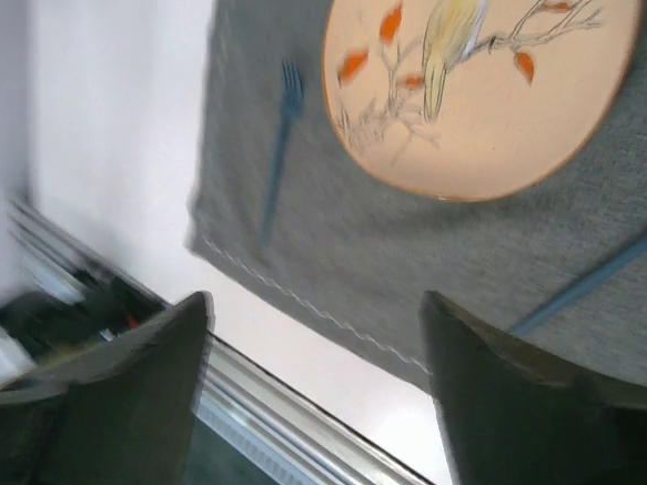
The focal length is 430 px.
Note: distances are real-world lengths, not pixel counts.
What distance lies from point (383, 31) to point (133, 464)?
319mm

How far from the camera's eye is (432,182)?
312 millimetres

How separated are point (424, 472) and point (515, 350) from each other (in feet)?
1.165

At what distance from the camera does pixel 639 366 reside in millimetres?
284

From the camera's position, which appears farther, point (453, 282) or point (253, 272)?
point (253, 272)

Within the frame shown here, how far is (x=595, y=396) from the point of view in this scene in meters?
0.064

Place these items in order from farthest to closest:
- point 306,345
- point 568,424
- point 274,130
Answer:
1. point 306,345
2. point 274,130
3. point 568,424

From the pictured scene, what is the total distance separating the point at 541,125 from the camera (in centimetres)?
27.7

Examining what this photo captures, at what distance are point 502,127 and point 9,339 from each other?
1.714ft

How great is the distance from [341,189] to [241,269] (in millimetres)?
152

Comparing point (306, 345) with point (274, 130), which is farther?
point (306, 345)

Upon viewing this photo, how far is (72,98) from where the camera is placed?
566 millimetres

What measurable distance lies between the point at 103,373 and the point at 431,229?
0.292m

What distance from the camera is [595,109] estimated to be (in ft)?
0.819

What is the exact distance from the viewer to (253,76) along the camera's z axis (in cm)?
40.4

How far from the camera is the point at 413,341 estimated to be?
0.371 metres

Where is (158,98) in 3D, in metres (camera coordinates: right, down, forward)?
(-0.184, -0.160, 0.479)

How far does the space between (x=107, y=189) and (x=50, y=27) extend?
8.79 inches

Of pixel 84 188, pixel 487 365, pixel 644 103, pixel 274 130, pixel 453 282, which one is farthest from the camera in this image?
pixel 84 188

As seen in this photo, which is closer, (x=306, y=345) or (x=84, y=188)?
(x=306, y=345)

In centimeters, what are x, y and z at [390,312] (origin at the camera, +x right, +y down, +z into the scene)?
(5.8, 6.1, 37.7)

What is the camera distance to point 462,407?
0.117 m

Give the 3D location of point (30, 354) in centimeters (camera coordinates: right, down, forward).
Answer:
(-32.6, 12.5, 47.4)
